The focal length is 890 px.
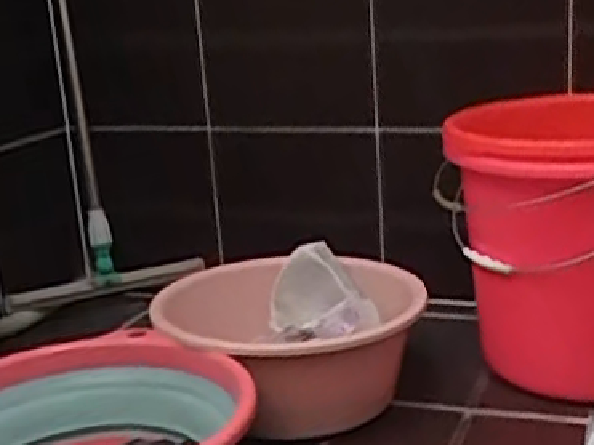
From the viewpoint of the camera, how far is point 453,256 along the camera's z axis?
1349 mm

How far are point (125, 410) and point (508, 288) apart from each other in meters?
0.467

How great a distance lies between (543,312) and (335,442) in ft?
0.954

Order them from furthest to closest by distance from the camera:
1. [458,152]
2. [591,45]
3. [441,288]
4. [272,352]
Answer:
[441,288], [591,45], [458,152], [272,352]

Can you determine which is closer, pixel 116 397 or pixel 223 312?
pixel 116 397

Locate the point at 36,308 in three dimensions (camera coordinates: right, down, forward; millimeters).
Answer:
(-427, 140, 1489)

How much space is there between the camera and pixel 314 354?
993 millimetres

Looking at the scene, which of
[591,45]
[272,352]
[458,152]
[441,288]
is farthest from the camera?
[441,288]

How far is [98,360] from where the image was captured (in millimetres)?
1054

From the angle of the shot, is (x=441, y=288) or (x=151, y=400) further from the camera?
(x=441, y=288)

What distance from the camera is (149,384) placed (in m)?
1.049

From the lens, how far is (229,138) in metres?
1.496

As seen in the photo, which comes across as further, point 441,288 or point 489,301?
point 441,288

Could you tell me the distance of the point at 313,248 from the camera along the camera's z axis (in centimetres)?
125.7

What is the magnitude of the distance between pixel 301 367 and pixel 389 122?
0.577m

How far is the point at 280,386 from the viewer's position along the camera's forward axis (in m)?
0.977

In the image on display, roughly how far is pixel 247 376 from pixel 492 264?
1.120 ft

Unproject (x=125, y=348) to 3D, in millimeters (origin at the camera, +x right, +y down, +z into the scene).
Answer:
(-199, 147, 1054)

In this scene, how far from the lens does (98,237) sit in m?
1.513

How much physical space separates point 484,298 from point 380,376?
0.561ft

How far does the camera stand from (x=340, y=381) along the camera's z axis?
1024 millimetres

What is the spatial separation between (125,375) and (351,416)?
0.890ft

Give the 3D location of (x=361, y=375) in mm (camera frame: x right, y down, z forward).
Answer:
(74, 178, 1037)
